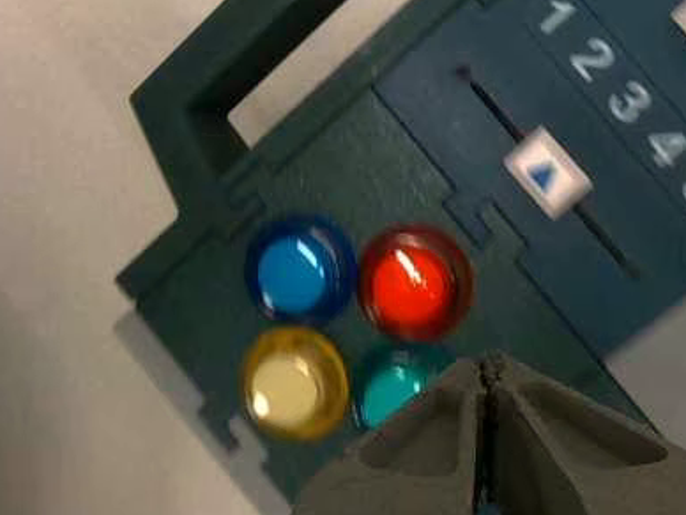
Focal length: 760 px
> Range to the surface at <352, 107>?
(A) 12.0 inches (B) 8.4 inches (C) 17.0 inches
(B) 8.4 inches
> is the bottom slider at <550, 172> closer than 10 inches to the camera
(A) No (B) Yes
(B) Yes
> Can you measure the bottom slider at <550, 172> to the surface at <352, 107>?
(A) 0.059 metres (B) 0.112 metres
(A) 0.059 metres
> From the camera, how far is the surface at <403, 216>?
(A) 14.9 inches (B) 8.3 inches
(B) 8.3 inches
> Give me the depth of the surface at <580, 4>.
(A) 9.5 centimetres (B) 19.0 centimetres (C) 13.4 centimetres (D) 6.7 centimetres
(B) 19.0 centimetres
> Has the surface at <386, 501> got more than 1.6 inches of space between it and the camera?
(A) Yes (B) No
(A) Yes
